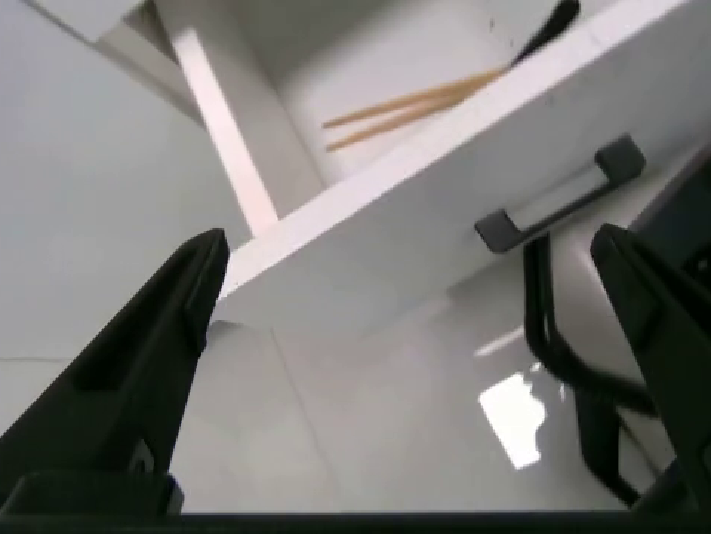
Q: quick check: the spot at pixel (539, 70) or the spot at pixel (406, 208) closer to cam?
A: the spot at pixel (539, 70)
Q: If I'm looking through this camera, how far away is the spot at pixel (236, 49)?
A: 16.3 in
Q: Please tell me the depth of the spot at pixel (122, 192) as seen from the camera.
A: 15.5 in
